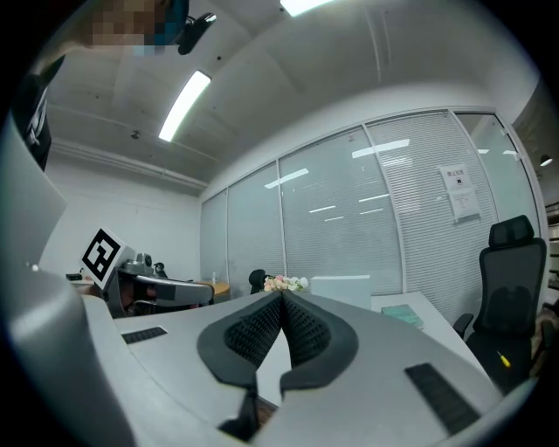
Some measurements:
The surface at <290, 171> vs the surface at <212, 173>, which is nearer the lens?
1: the surface at <212, 173>
2: the surface at <290, 171>
=> 2: the surface at <290, 171>
is the surface at <277, 247> nearer to camera compared to the surface at <194, 126>
1: No
2: Yes
=> 2: Yes
Identify whichever of the surface at <370, 244> and the surface at <225, 109> lies farther from the camera.
1: the surface at <370, 244>
2: the surface at <225, 109>
=> 2: the surface at <225, 109>
How much distance lies between the surface at <290, 171> and the surface at <370, 244>, point to point?
1: 0.61 m
2: 1.22 m
=> 2: 1.22 m
Need depth of the surface at <244, 234> from the camera.
1: 1.34 m
2: 0.95 m
3: 1.89 m
=> 3: 1.89 m
The surface at <212, 173> from the surface at <244, 234>, distance?
1: 1.33 m
2: 0.88 m
3: 0.58 m
4: 2.02 m
=> 4: 2.02 m
